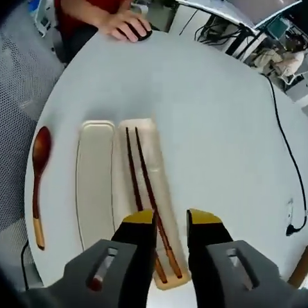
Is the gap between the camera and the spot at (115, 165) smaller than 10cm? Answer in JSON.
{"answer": false}
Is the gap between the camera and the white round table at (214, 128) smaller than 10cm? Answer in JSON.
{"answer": false}
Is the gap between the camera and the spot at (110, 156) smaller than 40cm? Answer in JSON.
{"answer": true}
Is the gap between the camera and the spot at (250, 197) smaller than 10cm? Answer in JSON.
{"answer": false}
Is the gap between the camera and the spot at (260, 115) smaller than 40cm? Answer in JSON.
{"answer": true}
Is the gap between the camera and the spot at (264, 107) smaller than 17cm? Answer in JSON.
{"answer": false}
